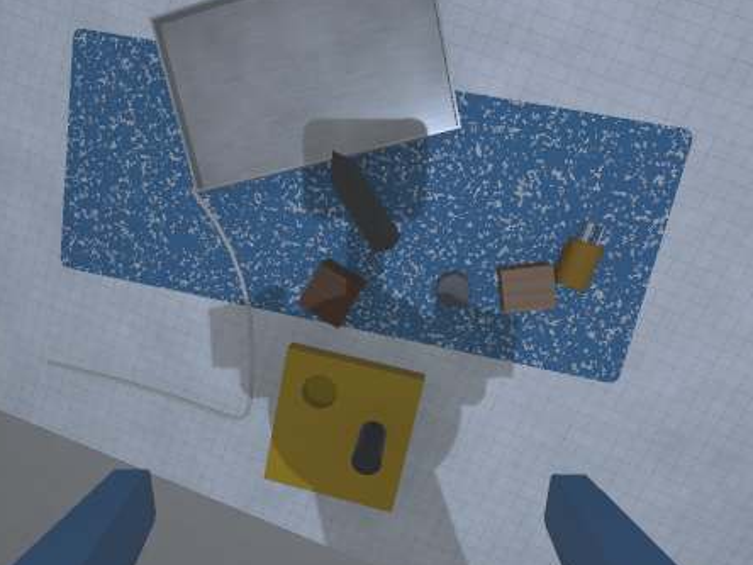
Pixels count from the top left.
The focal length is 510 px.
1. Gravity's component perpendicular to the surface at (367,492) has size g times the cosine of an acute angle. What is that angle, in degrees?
0
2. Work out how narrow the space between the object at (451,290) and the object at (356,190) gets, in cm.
6
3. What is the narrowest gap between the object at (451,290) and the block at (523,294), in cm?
3
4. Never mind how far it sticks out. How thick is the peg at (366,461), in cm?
3
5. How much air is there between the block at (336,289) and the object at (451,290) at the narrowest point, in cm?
7
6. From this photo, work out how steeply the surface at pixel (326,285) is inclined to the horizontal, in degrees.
0
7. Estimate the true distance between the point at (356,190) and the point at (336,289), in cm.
12
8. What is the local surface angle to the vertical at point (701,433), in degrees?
90
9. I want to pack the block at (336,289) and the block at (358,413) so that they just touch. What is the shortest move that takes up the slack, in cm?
4
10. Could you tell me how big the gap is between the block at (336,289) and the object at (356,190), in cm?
3
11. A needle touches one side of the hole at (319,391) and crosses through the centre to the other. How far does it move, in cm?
4
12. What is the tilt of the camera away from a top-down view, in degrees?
11
